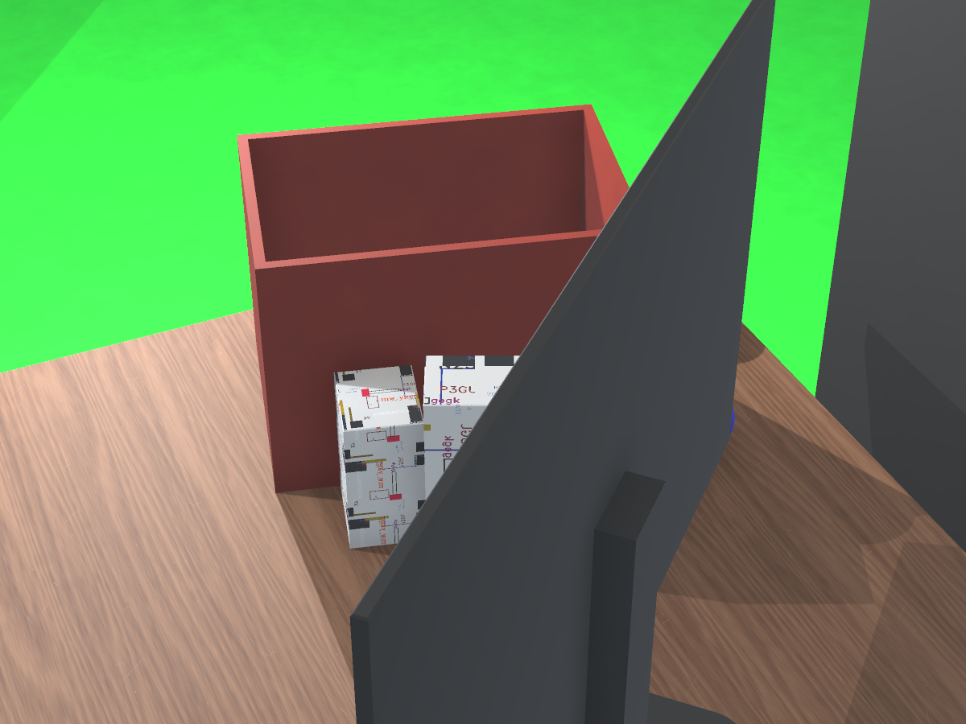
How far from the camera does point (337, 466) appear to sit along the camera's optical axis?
1478 mm

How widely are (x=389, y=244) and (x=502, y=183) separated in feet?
0.371

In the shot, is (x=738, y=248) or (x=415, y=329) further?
(x=415, y=329)

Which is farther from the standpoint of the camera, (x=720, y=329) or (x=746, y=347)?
(x=746, y=347)

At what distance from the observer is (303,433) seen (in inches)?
57.13

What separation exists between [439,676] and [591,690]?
310 mm

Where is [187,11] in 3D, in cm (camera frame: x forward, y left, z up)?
(356.1, 57.8, 68.4)

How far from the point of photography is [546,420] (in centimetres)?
89.2

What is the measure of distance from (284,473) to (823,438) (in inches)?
17.84

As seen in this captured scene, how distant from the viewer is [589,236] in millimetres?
1386

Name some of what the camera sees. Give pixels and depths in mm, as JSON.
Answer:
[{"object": "box", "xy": [379, 453], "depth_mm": 1376}]

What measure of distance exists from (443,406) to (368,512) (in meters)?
0.128

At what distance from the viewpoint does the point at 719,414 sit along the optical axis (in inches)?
52.55

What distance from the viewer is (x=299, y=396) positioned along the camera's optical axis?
1429 mm

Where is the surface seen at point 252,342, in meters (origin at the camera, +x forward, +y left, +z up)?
(1.647, 0.208, 0.018)

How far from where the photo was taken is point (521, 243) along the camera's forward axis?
4.521ft

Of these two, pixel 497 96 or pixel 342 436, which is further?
pixel 497 96

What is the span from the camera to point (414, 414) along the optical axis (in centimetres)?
137.3
